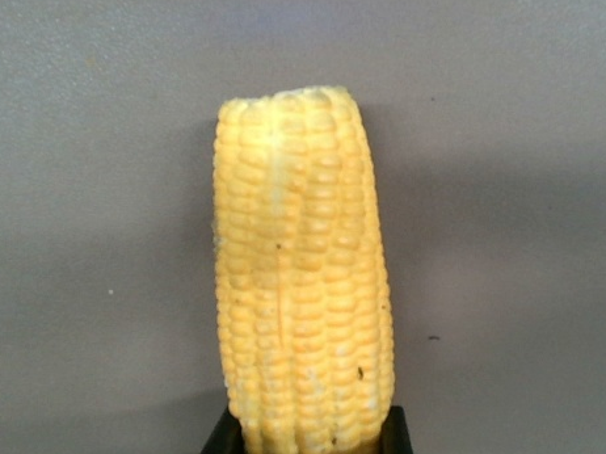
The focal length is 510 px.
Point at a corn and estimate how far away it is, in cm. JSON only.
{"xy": [302, 281], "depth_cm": 12.3}
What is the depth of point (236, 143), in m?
0.12
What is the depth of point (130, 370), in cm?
16.6
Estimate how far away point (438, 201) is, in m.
0.16
